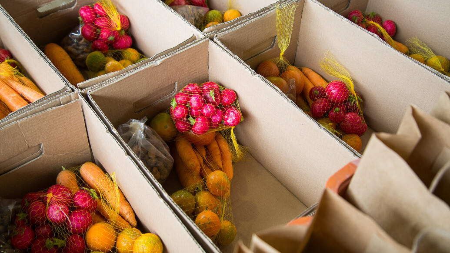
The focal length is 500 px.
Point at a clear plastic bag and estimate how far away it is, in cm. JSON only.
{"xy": [148, 148], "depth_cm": 104.1}
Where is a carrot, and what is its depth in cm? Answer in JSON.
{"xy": [107, 190], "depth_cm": 103.6}
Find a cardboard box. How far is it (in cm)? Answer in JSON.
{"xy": [262, 131], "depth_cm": 110.9}
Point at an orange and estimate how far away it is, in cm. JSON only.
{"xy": [101, 237], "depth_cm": 95.6}
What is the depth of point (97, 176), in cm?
104.4
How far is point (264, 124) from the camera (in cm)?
109.4
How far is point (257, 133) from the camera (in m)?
1.130
